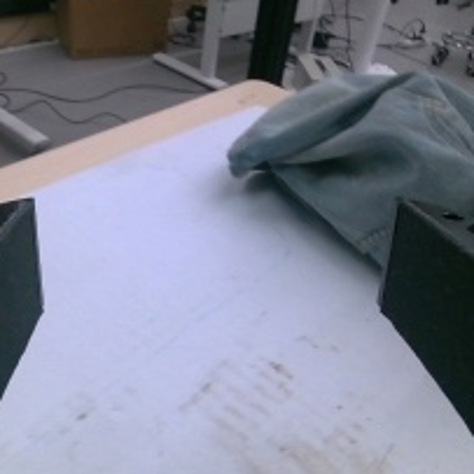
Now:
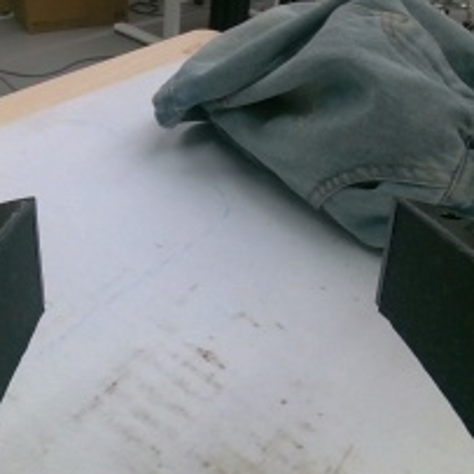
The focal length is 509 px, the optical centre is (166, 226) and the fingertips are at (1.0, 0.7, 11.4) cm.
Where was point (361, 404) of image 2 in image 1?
[400, 413]
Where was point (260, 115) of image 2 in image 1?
[316, 170]
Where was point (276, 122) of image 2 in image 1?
[331, 179]
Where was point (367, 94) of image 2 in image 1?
[411, 166]
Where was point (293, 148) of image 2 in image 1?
[345, 203]
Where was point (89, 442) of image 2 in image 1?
[193, 427]
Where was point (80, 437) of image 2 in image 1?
[185, 423]
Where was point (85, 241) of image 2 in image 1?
[173, 271]
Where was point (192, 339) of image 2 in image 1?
[265, 355]
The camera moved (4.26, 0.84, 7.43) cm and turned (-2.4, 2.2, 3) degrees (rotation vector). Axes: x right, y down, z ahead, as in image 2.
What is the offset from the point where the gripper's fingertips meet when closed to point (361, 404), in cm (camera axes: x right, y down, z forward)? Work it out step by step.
Same point in image 1: (400, 413)
Lens distortion: small
Corrected for the turn = (400, 413) rotated by (2.4, -2.2, -3) degrees = (382, 375)
Shift in y = 375 - 404 = -29 px
Pixels from centre = 375 - 226 = 149 px
Depth = (focal length * move down - pixels from centre * move ahead) / shift = (509 * 0.84 - 149 * 7.43) / (-29) = (427.56 - 1107.07) / (-29) = -679.51 / (-29) = 23.4 cm
Right of the camera = (x - centre x) * depth / focal length = (361 - 166) * 23.4 / 509 = 9.0 cm
Down from the camera = (y - centre y) * depth / focal length = (404 - 226) * 23.4 / 509 = 8.2 cm
Offset = (right, down, depth) - fingertips = (9.0, 8.2, 23.4) - (1.0, 0.7, 11.4) = (8.0, 7.5, 12.0) cm
Between the fingers? no
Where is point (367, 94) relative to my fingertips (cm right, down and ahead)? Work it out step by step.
Same point in image 1: (411, 166)
Lens distortion: small
Corrected for the turn = (411, 166) rotated by (2.4, -2.2, -3) degrees = (385, 133)
Shift in y = 133 - 94 = 39 px
Pixels from centre = 133 - 226 = -93 px
Depth = (focal length * move down - pixels from centre * move ahead) / shift = (509 * 0.84 - (-93) * 7.43) / 39 = (427.56 - (-690.99)) / 39 = 1118.55 / 39 = 28.7 cm
Right of the camera = (x - centre x) * depth / focal length = (367 - 166) * 28.7 / 509 = 11.3 cm
Down from the camera = (y - centre y) * depth / focal length = (94 - 226) * 28.7 / 509 = -7.4 cm
Offset = (right, down, depth) - fingertips = (11.3, -7.4, 28.7) - (1.0, 0.7, 11.4) = (10.3, -8.1, 17.3) cm
Between the fingers? no
